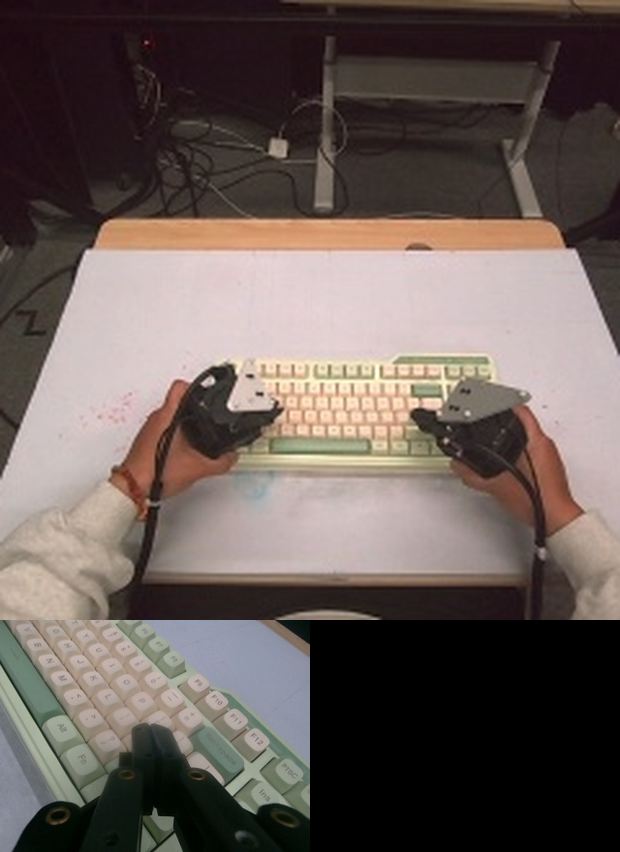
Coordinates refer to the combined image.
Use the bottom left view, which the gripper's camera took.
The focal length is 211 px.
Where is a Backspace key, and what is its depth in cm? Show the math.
Position in the image: (220, 753)
Edge pixels: (198, 730), (236, 775)
Apparent size = sqrt((236 - 198)^2 + (775 - 730)^2) = 59 px
Physical size ≈ 3.6 cm
Distance from the camera = focal length * physical size / apparent size = 211 * 3.6 / 59 = 12.9 cm
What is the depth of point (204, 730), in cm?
13.8
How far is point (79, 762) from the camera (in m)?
0.115
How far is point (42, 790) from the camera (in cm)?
13.1
